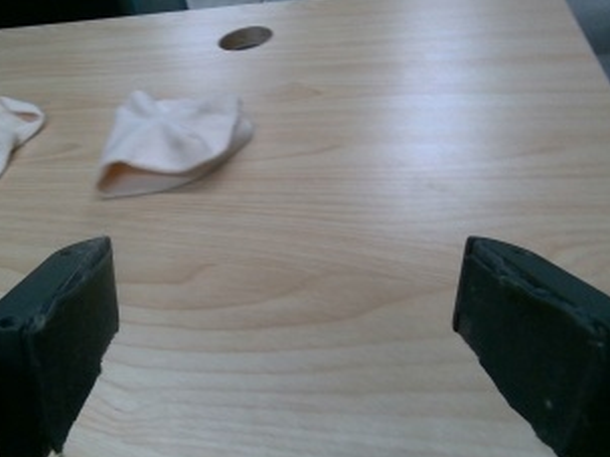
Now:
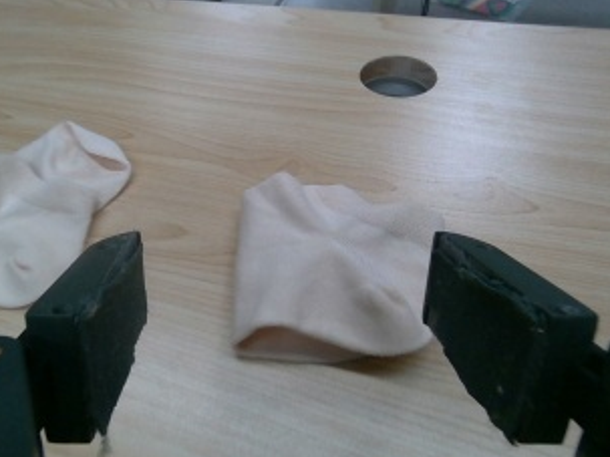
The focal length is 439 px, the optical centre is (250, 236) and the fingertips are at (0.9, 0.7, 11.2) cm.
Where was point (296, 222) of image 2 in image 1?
[141, 114]
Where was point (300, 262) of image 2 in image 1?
[138, 131]
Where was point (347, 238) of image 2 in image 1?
[173, 117]
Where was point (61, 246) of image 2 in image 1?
out of view
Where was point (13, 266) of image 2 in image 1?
out of view
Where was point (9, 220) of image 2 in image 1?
out of view
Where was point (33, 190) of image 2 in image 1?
out of view
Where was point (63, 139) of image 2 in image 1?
out of view
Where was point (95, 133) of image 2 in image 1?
[20, 101]
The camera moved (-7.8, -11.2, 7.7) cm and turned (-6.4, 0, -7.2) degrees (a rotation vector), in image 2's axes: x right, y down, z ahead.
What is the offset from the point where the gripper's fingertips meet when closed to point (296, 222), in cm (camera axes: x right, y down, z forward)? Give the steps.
Match in image 1: (141, 114)
Lens distortion: small
Corrected for the turn = (141, 114) rotated by (6.4, 0, 7.2) degrees = (157, 46)
Shift in y = 46 - 222 = -176 px
Pixels from centre = 46 - 236 = -190 px
Depth = (focal length × move down - pixels from centre × move ahead) / shift = (439 × (-11.2) - (-190) × 7.7) / (-176) = (-4916.8 - (-1463)) / (-176) = -3453.8 / (-176) = 19.6 cm
Right of the camera = (x - centre x) × depth / focal length = (296 - 250) × 19.6 / 439 = 2.1 cm
Down from the camera = (y - centre y) × depth / focal length = (222 - 236) × 19.6 / 439 = -0.6 cm
From the fingertips = (right, down, depth) - fingertips = (2.1, -0.6, 19.6) - (0.9, 0.7, 11.2) = (1.2, -1.3, 8.4) cm
If I closed now, would that point be between the fingertips? no
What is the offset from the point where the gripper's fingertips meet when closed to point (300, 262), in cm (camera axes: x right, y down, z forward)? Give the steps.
Match in image 1: (138, 131)
Lens distortion: small
Corrected for the turn = (138, 131) rotated by (6.4, 0, 7.2) degrees = (152, 64)
Shift in y = 64 - 262 = -198 px
Pixels from centre = 64 - 236 = -172 px
Depth = (focal length × move down - pixels from centre × move ahead) / shift = (439 × (-11.2) - (-172) × 7.7) / (-198) = (-4916.8 - (-1324.4)) / (-198) = -3592.4 / (-198) = 18.1 cm
Right of the camera = (x - centre x) × depth / focal length = (300 - 250) × 18.1 / 439 = 2.1 cm
Down from the camera = (y - centre y) × depth / focal length = (262 - 236) × 18.1 / 439 = 1.1 cm
From the fingertips = (right, down, depth) - fingertips = (2.1, 1.1, 18.1) - (0.9, 0.7, 11.2) = (1.2, 0.4, 6.9) cm
If I closed now, would that point be between the fingertips? no
